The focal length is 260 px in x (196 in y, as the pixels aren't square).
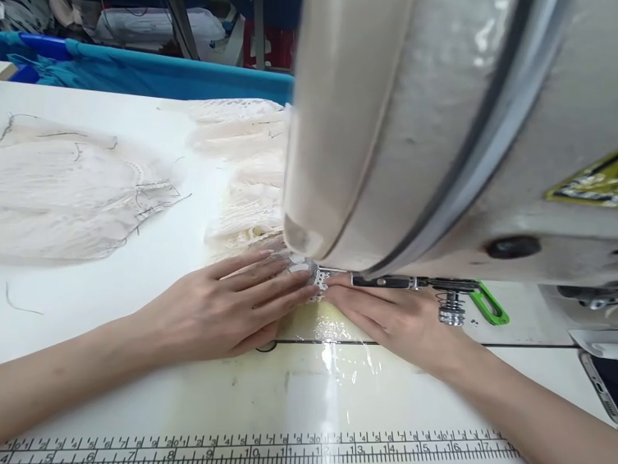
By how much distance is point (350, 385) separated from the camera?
0.20 metres

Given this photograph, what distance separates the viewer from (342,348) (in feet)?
0.72

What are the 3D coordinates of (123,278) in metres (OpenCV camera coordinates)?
(-0.186, 0.062, 0.251)

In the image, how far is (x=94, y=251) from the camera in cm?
24.0

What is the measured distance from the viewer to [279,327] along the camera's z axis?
21.3cm

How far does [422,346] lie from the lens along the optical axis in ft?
0.57

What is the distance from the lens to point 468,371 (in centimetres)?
18.0

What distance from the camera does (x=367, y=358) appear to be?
0.22 meters

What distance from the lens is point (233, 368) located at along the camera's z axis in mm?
196

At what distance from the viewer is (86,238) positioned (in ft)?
0.78

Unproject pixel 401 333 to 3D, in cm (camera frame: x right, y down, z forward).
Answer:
(6.5, 9.4, 17.1)
